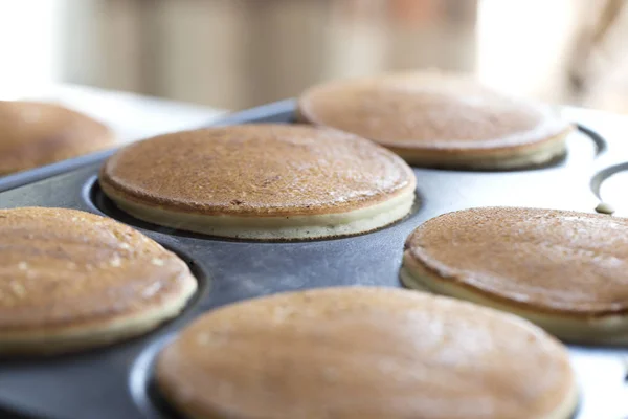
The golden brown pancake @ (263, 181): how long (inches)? 3.9 in
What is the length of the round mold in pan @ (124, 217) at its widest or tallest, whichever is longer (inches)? 4.1 in
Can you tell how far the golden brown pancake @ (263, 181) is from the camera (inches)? 16.0 in
